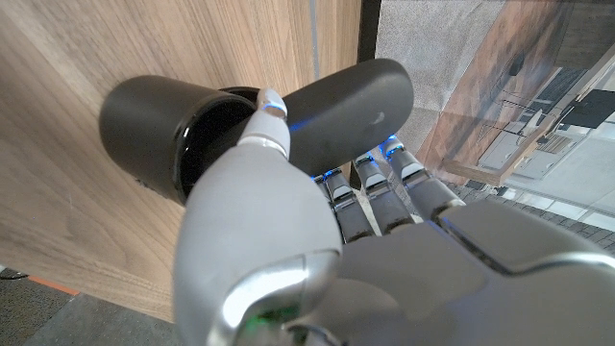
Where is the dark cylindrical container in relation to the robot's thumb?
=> The dark container is on the wooden surface, just to the left of the robot's thumb.
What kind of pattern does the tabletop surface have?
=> Wood grain
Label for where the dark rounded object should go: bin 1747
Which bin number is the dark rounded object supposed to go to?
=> It is supposed to go to bin 1747.
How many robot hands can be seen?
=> One
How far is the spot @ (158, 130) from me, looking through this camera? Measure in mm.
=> It's roughly 140 millimetres from the lens.
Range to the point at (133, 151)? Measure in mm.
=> Maybe 154 millimetres.
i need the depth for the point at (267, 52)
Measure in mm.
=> That's 313 millimetres.
